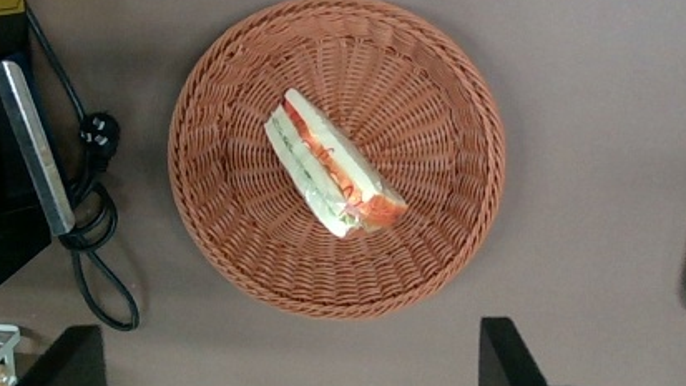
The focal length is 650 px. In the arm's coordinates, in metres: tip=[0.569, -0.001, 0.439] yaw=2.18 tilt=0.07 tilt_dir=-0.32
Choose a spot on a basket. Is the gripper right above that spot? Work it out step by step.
Basket: at (381, 70)
Going straight down, the gripper lands at: (388, 75)
Offset right in the picture ~ -0.006 m
Offset up in the picture ~ 0.004 m
Picture right, in the arm's axes = (cos(yaw), sin(yaw)) = (cos(2.18), sin(2.18)) = (-0.572, 0.820)
Picture up, in the arm's axes = (-sin(yaw), cos(yaw)) = (-0.820, -0.572)
Move = offset right * picture right + offset up * picture up = -0.006 * (-0.572, 0.820) + 0.004 * (-0.820, -0.572) = (0.000, -0.007) m
Target = tip + move = (0.569, -0.001) + (0.000, -0.007) = (0.569, -0.008) m
Length of the move = sqrt(0.000**2 + (-0.007)**2) = 0.007 m
Lined up (within 0.02 m)? 0.007 < 0.02, so yes
